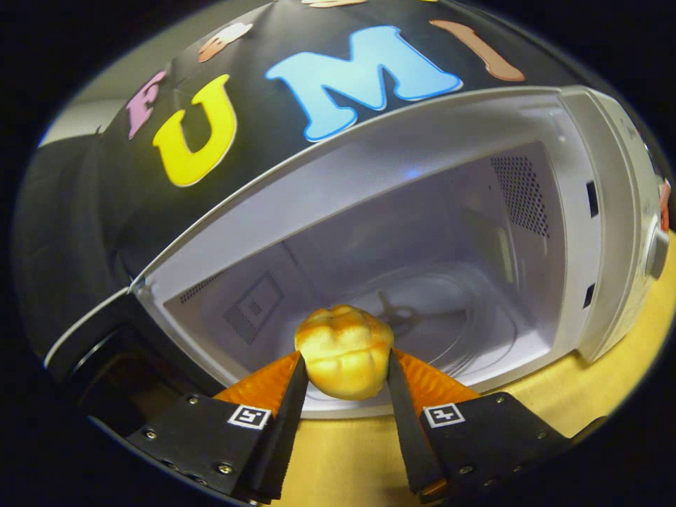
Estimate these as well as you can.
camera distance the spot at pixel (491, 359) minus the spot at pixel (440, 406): 7 cm
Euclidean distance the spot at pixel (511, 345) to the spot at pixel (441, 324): 8 cm
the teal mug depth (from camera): teal mug not visible
